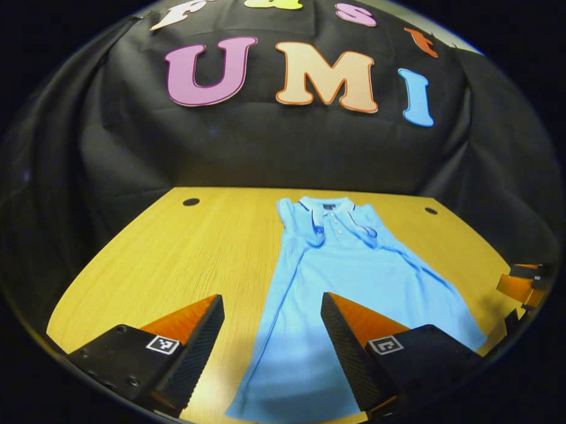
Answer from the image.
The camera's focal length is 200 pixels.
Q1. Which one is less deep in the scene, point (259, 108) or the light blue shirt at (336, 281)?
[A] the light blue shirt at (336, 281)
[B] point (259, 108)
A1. A

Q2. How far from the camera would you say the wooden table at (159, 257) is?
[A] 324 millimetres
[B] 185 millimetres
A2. A

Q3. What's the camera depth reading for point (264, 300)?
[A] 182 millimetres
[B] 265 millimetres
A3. B

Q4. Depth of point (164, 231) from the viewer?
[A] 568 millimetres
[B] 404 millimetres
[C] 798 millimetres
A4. B

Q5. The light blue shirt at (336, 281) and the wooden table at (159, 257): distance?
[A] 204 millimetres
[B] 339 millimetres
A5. B

